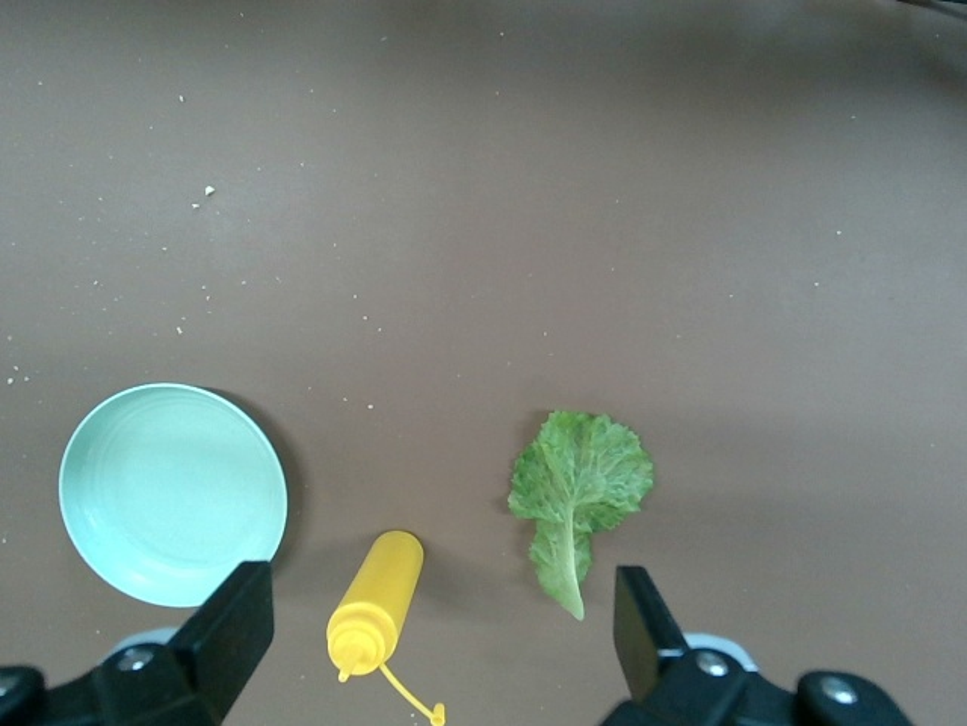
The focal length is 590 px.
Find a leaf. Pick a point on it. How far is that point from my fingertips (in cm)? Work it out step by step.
Where the fingertips would meet: pixel (448, 578), depth: about 16.4 cm
Leaf: pixel (580, 486), depth: about 49.3 cm
Forward = object depth - fingertip depth = 49.3 - 16.4 = 32.9 cm
Right of the fingertips: about 9.0 cm
Down from the fingertips: about 4.2 cm
Total distance = sqrt(forward^2 + right^2 + down^2) = sqrt(32.9^2 + 9.0^2 + 4.2^2) = 34.4 cm
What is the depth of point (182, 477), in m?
0.52
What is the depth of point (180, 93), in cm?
48.4
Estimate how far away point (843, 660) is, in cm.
52.5
